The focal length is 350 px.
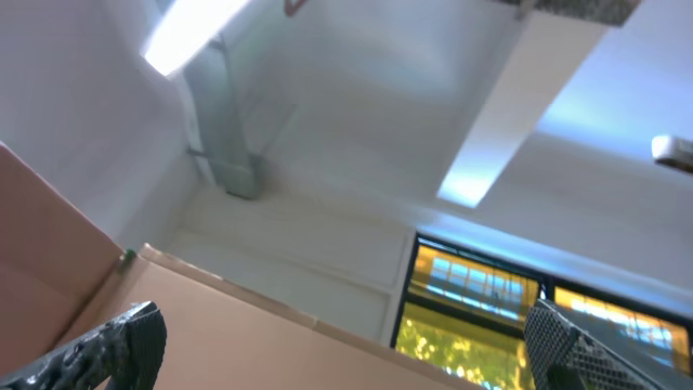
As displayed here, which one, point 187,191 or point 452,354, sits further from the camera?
point 187,191

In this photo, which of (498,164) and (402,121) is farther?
(402,121)

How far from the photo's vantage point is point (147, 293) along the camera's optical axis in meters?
0.876

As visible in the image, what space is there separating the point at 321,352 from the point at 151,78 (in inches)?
82.10

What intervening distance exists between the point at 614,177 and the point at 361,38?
6.192ft

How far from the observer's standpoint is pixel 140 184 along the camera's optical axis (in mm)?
2340

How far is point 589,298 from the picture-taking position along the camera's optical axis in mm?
2556

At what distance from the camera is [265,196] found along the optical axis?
2.838 metres

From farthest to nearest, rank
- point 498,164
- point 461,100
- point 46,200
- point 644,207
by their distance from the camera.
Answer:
point 644,207, point 461,100, point 498,164, point 46,200

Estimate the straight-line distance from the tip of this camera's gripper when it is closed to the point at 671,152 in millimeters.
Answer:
393

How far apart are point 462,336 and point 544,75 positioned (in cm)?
185.9

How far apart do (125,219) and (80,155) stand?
51.4 cm

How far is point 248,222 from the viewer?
2.730 m

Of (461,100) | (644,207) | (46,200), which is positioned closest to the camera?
(46,200)

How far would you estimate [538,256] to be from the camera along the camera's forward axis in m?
2.456

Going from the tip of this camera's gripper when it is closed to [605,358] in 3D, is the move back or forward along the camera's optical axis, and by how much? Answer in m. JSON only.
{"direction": "back", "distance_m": 0.028}

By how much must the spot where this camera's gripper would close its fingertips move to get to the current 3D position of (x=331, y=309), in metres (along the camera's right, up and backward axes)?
(-0.115, -0.769, -2.386)

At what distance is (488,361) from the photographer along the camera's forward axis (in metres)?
2.477

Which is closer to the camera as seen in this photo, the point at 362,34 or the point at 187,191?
the point at 362,34

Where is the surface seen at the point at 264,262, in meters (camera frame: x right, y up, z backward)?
(-0.618, -0.496, -2.599)

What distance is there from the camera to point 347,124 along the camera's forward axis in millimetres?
2586

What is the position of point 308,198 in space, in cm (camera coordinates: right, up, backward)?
(-32.3, -2.6, -283.0)

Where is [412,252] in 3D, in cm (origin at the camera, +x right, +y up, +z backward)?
(48.7, -43.9, -269.1)

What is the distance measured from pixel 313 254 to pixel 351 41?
1489 millimetres

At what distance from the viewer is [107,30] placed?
1.828 metres

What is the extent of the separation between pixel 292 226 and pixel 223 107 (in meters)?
1.061

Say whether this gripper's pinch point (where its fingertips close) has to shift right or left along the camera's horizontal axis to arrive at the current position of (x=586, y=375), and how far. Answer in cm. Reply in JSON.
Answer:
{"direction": "right", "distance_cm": 4.9}
